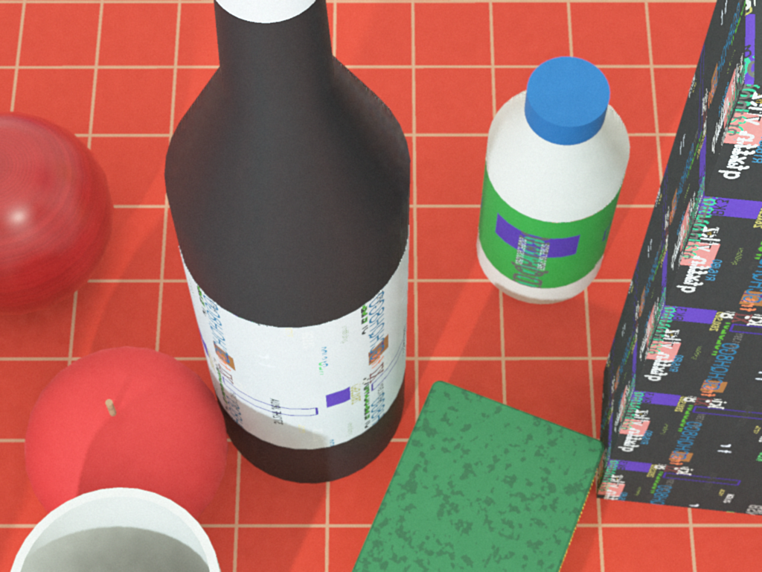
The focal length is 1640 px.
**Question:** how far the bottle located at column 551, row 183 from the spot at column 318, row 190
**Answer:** 161 mm.

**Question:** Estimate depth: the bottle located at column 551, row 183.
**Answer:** 610 mm.

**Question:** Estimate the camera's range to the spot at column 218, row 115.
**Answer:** 463 mm.

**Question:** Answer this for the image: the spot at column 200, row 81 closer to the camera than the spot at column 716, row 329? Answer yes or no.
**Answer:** No.

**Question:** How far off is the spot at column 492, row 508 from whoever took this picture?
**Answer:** 613 mm.

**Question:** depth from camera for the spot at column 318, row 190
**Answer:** 471 mm.

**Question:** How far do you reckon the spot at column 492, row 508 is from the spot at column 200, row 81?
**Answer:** 249 mm.

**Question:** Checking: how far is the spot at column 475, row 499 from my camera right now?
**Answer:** 614 mm.

